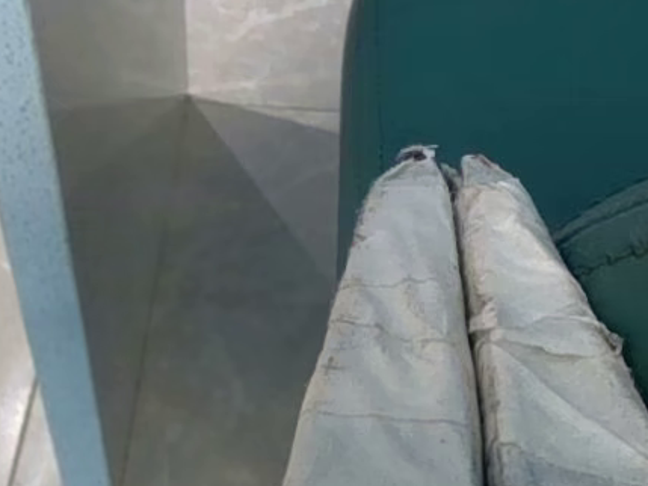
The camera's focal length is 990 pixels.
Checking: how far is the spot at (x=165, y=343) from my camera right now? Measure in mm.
1010 mm
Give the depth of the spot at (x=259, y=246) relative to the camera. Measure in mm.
1113 mm
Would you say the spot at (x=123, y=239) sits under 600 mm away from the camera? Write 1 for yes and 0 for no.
0
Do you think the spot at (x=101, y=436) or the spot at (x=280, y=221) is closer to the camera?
the spot at (x=101, y=436)
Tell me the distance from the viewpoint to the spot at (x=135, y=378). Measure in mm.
936 mm
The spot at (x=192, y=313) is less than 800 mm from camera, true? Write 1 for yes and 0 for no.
0
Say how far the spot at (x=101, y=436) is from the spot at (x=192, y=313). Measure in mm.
264 mm
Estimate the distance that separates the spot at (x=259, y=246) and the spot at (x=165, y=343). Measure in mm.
168 mm
